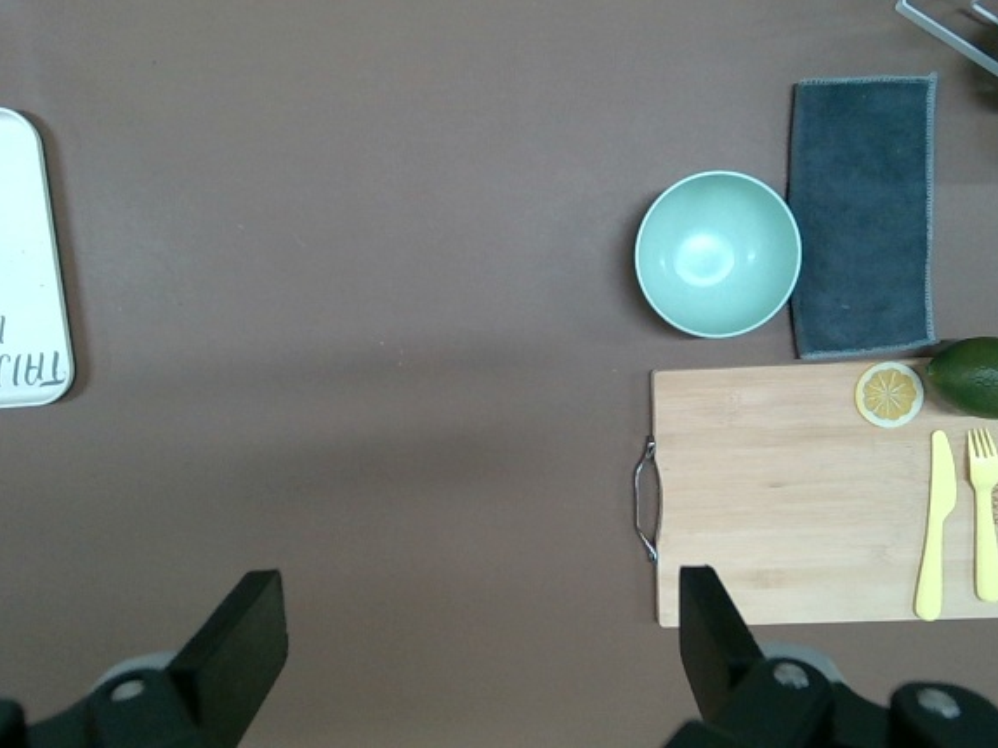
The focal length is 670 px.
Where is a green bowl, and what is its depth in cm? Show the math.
Location: (719, 243)
Opposite edges: (636, 254), (801, 254)
Apparent span = 801 - 636 = 165 px
Real span ≈ 13.2 cm
Depth = focal length × real span / apparent span = 670 × 13.2 / 165 = 53.6 cm
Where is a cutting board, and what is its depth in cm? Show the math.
Location: (788, 495)
Opposite edges: (838, 363), (844, 620)
Apparent span = √((844 - 838)² + (620 - 363)²) = 257 px
Real span ≈ 23.5 cm
Depth = focal length × real span / apparent span = 670 × 23.5 / 257 = 61.3 cm
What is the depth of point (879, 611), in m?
0.603
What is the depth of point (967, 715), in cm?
9.1
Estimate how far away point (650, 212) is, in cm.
53.6
